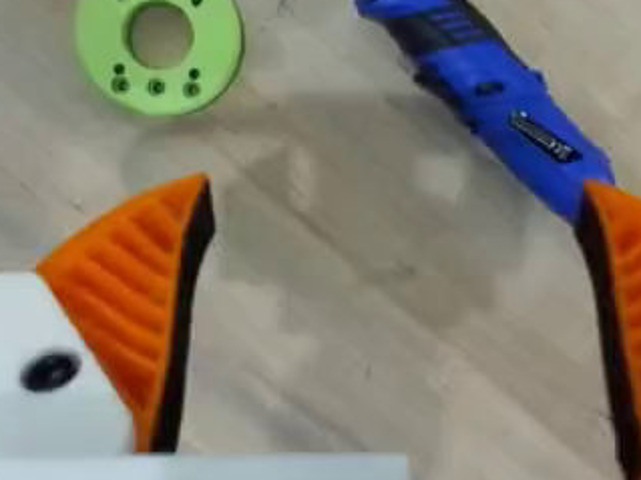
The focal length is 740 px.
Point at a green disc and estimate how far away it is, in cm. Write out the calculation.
Pixel: (159, 37)
Endpoints: (77, 35), (240, 35)
Size in the image = 240 - 77 = 163 px
Physical size ~ 8.7 cm
Depth = focal length * physical size / size in the image = 740 * 8.7 / 163 = 39.5 cm
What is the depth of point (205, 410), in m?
0.45
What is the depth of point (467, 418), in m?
0.48
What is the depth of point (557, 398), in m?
0.49
